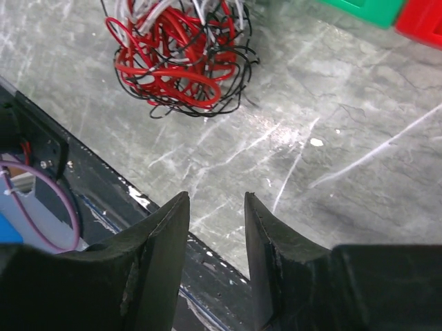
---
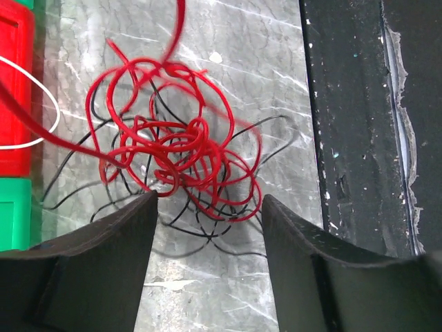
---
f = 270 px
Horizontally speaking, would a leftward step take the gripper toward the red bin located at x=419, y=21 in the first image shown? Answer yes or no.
no
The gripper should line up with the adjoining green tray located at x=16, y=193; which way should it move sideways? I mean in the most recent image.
left
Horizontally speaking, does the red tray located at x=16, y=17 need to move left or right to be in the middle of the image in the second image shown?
right
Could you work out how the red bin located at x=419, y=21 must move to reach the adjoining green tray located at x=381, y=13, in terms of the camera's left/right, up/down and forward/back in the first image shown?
left 12 mm / up 8 mm / forward 8 mm
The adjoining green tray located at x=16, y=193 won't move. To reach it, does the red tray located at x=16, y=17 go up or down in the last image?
down
